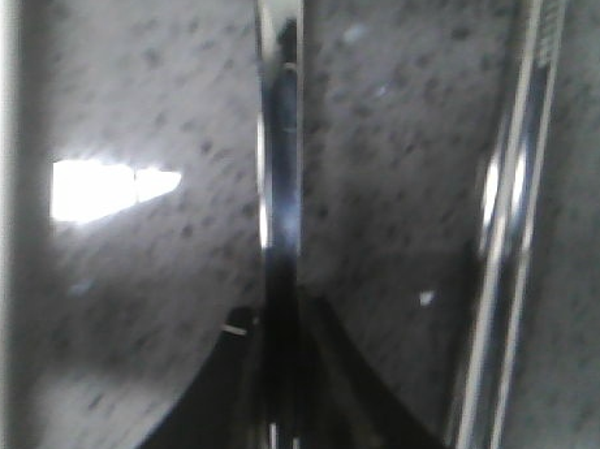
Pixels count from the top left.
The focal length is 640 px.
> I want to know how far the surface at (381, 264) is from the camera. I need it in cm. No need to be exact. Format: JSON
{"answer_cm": 13}
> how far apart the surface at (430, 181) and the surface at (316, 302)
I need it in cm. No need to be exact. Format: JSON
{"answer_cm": 3}
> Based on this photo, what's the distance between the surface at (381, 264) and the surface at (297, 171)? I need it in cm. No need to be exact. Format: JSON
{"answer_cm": 3}
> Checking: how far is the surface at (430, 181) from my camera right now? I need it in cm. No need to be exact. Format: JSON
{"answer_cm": 12}
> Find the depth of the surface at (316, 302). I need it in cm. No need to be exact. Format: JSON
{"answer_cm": 12}
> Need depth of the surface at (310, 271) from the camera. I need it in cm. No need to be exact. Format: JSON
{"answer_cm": 13}
